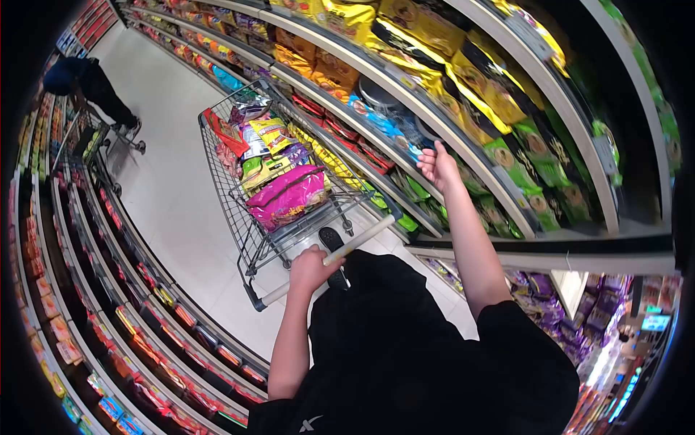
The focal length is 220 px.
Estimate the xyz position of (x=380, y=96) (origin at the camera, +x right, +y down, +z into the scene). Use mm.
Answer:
(94, -379, 608)

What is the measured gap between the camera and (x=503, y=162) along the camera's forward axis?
47.3 cm

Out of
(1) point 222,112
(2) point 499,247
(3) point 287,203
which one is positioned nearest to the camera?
(3) point 287,203

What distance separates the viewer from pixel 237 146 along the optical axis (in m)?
0.83

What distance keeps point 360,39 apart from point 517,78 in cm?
39.5

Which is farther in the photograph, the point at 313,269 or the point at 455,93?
the point at 313,269

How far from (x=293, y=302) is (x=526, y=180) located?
0.67 meters

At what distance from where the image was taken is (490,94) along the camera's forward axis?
1.126ft

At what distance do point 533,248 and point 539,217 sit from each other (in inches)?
23.65

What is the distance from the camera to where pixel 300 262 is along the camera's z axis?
0.56m

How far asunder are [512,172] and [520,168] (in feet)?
0.13

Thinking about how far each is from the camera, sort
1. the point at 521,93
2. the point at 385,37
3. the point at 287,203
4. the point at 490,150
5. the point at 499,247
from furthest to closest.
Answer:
1. the point at 499,247
2. the point at 287,203
3. the point at 490,150
4. the point at 385,37
5. the point at 521,93

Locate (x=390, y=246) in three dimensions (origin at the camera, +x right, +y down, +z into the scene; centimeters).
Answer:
(29.2, 19.5, 161.2)

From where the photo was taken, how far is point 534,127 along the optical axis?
316 millimetres

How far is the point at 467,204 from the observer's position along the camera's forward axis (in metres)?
0.47

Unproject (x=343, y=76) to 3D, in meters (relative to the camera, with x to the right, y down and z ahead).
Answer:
(-0.023, -0.487, 0.651)

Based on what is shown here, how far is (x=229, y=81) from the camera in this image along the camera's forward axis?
1071 millimetres

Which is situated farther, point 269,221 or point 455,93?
point 269,221

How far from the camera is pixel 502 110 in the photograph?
35.7cm

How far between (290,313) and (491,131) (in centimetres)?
64.3

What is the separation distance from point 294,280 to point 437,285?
127.3 centimetres

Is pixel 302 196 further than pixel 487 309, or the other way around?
pixel 302 196

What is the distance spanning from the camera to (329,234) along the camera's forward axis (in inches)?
56.74
